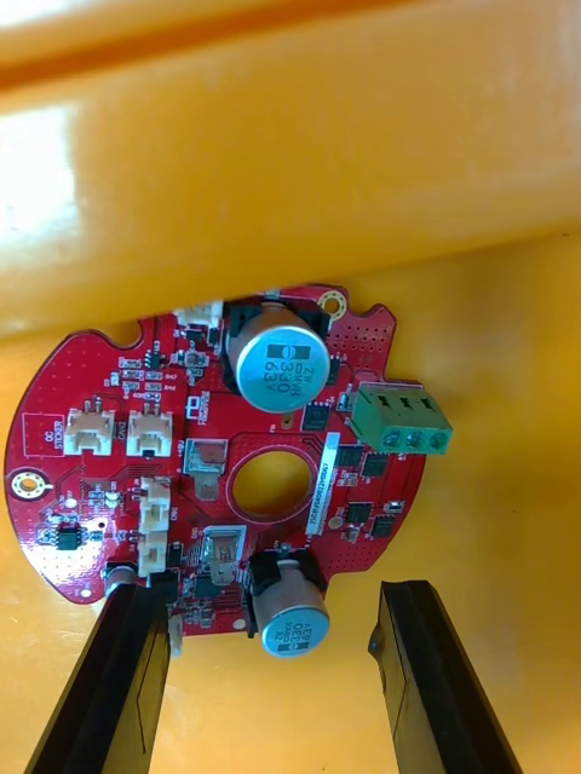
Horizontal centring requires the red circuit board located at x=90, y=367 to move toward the right.
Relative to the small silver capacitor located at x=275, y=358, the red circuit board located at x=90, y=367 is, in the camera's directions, 3.4 cm left, 0.1 cm down and 1.1 cm forward.
